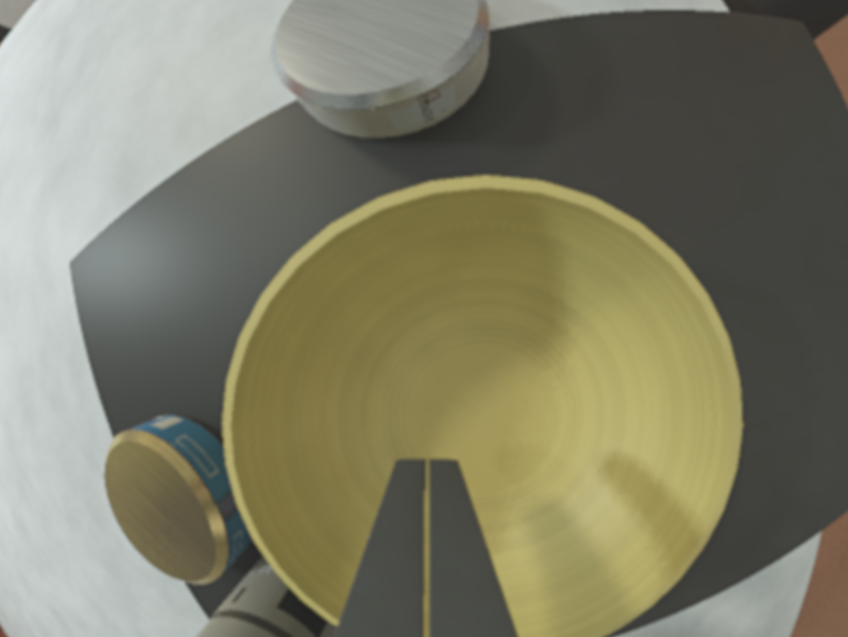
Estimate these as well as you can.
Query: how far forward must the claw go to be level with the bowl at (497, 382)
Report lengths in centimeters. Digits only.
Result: 4.7
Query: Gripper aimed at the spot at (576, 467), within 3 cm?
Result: No.
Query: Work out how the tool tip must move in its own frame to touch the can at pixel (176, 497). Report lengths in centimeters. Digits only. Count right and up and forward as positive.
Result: -11.0, -4.2, 1.9
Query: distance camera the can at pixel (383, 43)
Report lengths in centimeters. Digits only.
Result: 10.5
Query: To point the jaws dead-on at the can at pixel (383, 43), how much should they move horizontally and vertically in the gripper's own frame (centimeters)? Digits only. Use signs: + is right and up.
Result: -1.5, 12.8
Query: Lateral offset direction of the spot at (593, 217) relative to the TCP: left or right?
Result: right
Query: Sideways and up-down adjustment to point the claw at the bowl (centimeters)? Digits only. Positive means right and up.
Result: 2.7, 0.3
